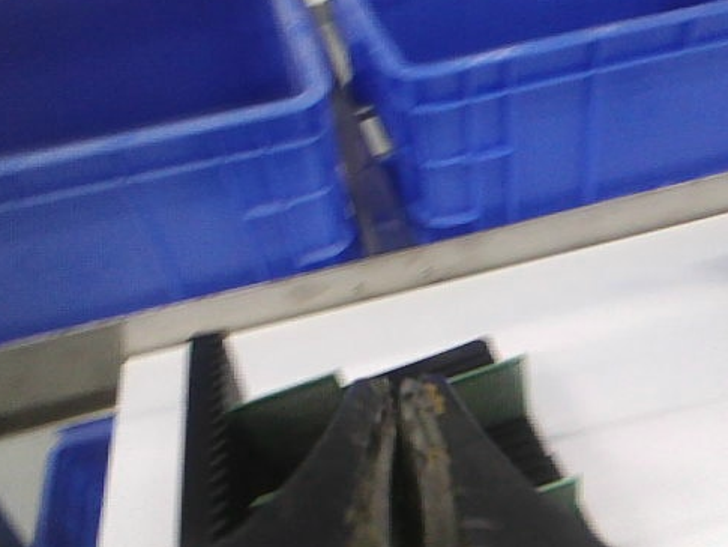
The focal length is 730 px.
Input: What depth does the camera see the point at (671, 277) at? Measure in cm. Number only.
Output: 54.0
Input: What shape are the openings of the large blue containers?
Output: They look rectangular with rounded corners.
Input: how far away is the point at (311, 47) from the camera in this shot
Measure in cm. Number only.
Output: 52.7
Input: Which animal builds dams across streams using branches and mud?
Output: A beaver
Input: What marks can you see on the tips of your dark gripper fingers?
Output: Worn, yellowish-brown patches
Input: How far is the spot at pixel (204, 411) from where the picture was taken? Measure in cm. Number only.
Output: 37.3
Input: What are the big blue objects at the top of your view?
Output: Plastic bins
